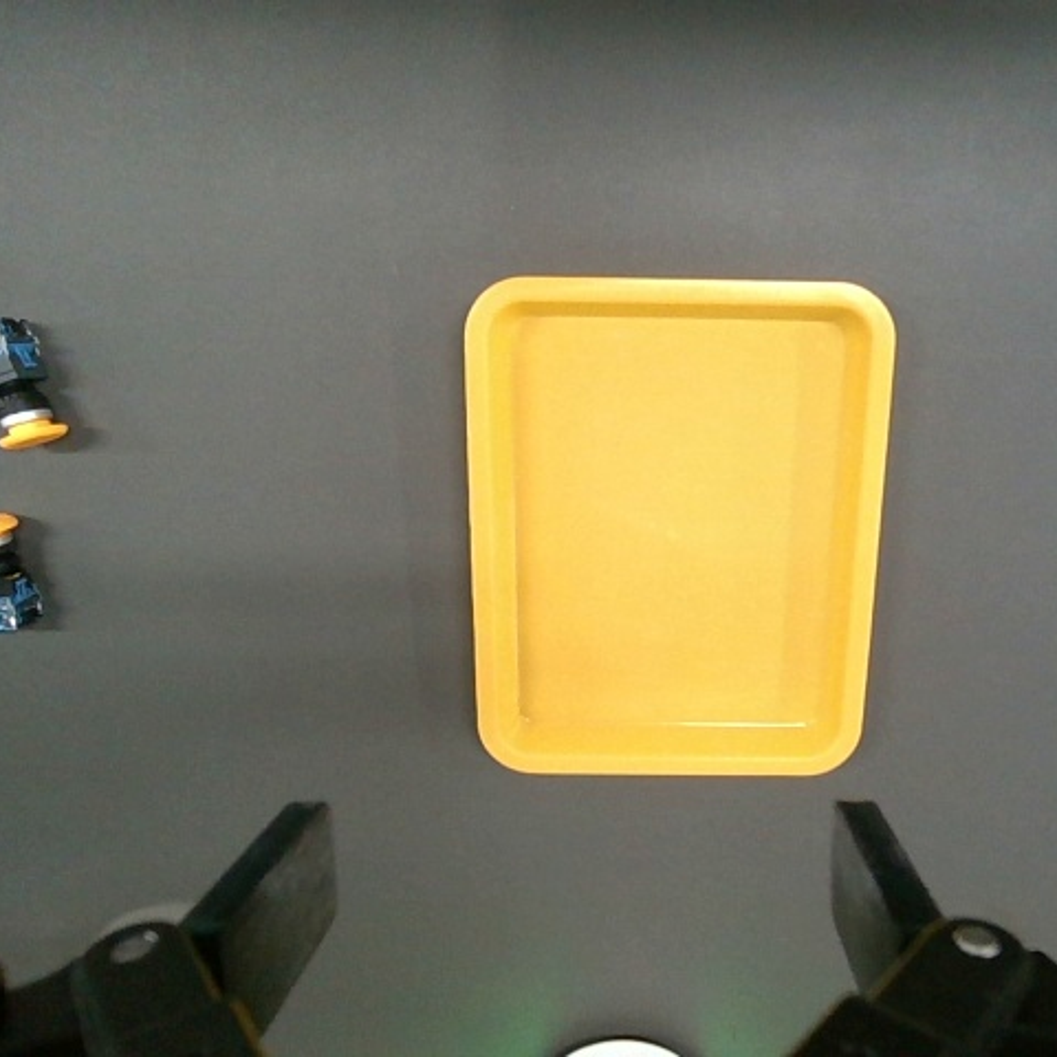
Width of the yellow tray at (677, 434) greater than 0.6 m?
No
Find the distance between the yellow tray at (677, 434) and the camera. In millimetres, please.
Looks like 565 mm.
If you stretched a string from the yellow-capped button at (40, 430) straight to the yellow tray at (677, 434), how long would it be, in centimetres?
Best guess: 41.3 cm.
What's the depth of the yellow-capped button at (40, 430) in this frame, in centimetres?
About 54.6 cm from the camera.
